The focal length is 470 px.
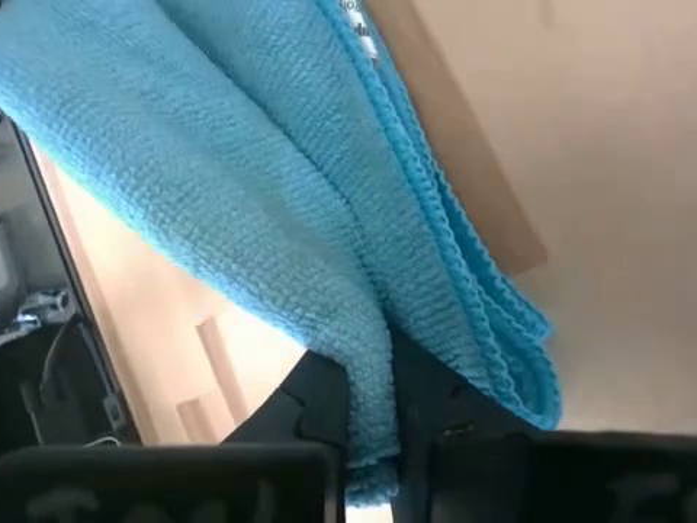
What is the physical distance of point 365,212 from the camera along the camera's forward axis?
4.03 inches

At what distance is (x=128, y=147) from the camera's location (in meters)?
0.096

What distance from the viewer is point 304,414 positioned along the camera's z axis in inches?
2.56

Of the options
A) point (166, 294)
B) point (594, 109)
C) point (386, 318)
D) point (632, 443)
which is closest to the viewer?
point (632, 443)

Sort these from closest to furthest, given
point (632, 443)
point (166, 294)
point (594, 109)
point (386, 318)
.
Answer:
point (632, 443), point (594, 109), point (386, 318), point (166, 294)

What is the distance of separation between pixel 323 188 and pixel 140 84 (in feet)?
0.162

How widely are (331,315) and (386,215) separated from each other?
0.026 meters

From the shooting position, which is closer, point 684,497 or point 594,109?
point 684,497

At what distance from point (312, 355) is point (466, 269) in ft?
0.111

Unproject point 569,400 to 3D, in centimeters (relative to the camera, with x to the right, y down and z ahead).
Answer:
(3.9, 2.5, 8.8)

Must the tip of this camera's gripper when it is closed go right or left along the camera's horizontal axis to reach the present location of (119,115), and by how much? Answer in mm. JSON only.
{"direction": "left", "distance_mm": 50}

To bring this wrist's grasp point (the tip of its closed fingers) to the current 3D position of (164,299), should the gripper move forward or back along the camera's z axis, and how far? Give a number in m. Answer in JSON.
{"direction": "forward", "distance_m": 0.061}

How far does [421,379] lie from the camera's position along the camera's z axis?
0.078 meters

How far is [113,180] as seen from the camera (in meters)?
0.093

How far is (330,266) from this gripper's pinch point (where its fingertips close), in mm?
23

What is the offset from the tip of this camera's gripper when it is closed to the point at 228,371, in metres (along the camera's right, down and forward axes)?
(-0.040, 0.017, 0.044)

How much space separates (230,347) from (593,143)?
11.5 centimetres

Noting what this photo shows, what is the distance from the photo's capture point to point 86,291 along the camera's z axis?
213 millimetres

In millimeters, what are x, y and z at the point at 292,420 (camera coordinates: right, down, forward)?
(-8, 21, 63)

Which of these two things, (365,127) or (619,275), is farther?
(365,127)

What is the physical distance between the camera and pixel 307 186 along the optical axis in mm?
103

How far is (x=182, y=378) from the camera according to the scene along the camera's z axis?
175mm

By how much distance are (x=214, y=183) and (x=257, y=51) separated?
0.037m

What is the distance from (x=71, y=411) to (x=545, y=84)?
24.5 cm

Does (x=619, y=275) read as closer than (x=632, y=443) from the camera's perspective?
No

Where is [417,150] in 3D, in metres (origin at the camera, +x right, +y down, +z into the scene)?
(0.013, -0.022, 0.095)

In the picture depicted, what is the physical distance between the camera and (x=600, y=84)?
75 mm
